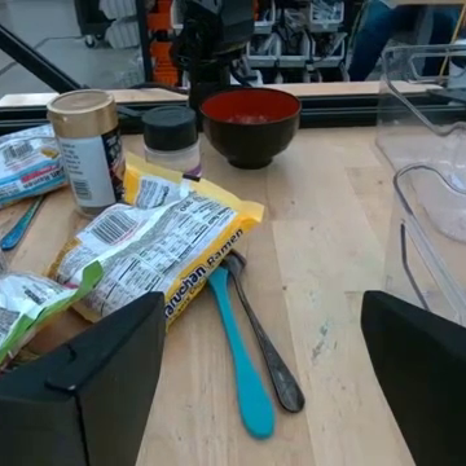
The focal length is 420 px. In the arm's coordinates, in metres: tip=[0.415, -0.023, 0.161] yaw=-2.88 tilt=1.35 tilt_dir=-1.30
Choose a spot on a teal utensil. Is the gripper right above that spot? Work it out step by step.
Teal utensil: at (240, 363)
Where the gripper would land: below the image
Offset right in the image ≈ -0.004 m
Offset up in the image ≈ 0.100 m
Image right, in the arm's axes = (cos(yaw), sin(yaw)) = (cos(-2.88), sin(-2.88)) = (-0.966, -0.259)
Image up, in the arm's axes = (-sin(yaw), cos(yaw)) = (0.259, -0.966)
Move = offset right × image right + offset up × image up = -0.004 × (-0.966, -0.259) + 0.100 × (0.259, -0.966) = (0.030, -0.096) m
New position = tip + move = (0.415, -0.023) + (0.030, -0.096) = (0.445, -0.119) m
Length of the move = √(0.030² + (-0.096)²) = 0.101 m
Lined up (within 0.02 m)? 0.101 ≥ 0.02, so no
